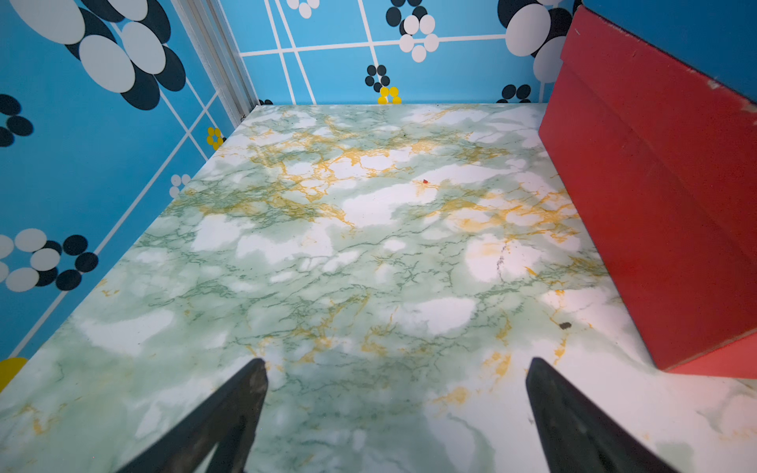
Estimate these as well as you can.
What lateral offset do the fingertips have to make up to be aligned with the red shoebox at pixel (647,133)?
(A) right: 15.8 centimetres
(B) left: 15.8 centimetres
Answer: A
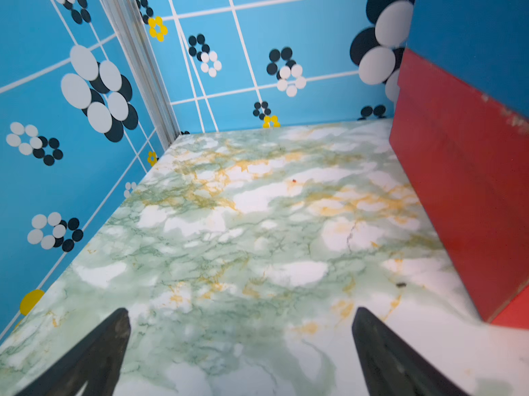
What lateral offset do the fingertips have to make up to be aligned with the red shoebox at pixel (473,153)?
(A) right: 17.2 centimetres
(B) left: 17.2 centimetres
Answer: A
